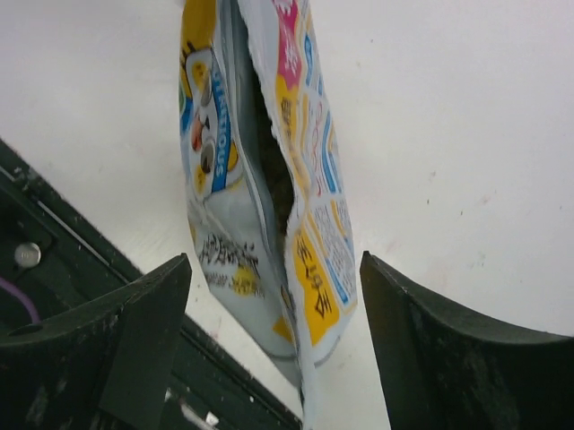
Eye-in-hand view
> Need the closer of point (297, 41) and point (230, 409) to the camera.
Point (297, 41)
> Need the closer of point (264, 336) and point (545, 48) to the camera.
Point (264, 336)
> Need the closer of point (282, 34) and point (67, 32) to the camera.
Point (282, 34)
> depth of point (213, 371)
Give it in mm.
About 445 mm
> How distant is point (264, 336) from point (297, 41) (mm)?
About 189 mm
